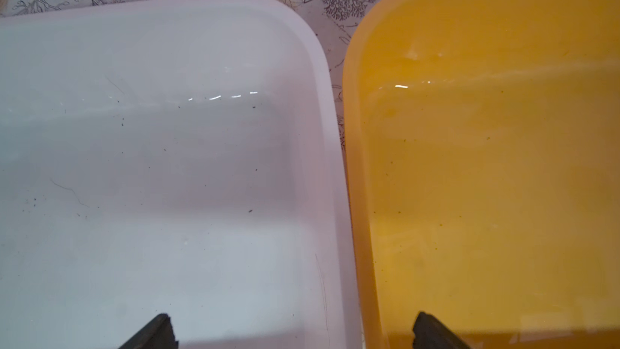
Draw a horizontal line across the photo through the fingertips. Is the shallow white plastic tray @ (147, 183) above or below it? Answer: above
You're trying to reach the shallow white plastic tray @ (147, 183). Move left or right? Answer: left
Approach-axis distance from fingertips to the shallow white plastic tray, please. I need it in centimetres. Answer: 10.9 centimeters
